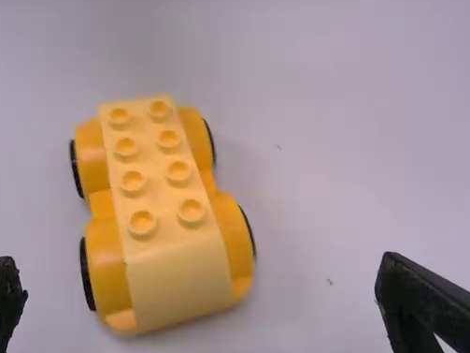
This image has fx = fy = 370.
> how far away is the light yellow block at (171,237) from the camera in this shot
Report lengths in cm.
around 12.0 cm
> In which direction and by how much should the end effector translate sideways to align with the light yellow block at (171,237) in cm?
left by 0.9 cm
